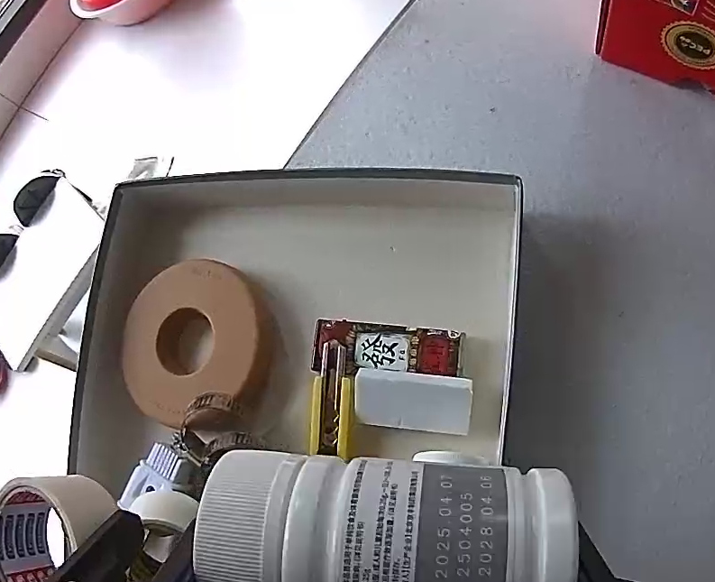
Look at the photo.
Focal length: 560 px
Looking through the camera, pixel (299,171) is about 249 mm away.
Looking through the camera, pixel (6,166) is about 1154 mm away.
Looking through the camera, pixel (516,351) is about 243 mm away.
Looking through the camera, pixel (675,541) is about 202 mm away.
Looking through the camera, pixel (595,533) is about 213 mm away.
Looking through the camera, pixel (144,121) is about 1045 mm away.
